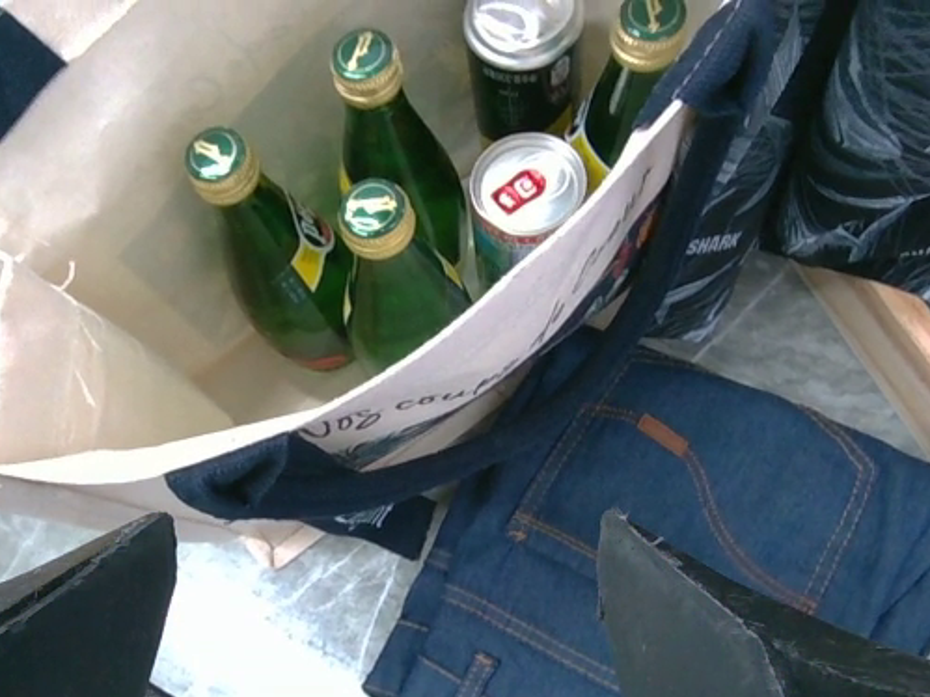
Prompt: Which of the canvas bag at (43,218) or the silver-topped can at (524,41) is nearest the gripper's fingertips?
Response: the canvas bag

Prompt: From the tips of the fingers, how far forward along the approach axis is the dark navy strap handle at (274,479)? In inches, please.
Response: 2 inches

Prompt: How far in the gripper's pointing direction does the blue denim jeans at (800,507) lie beyond the fingertips? In inches, please.
Response: 5 inches

Prompt: left or right to line up w/ the dark navy strap handle at (274,479)?
Response: left

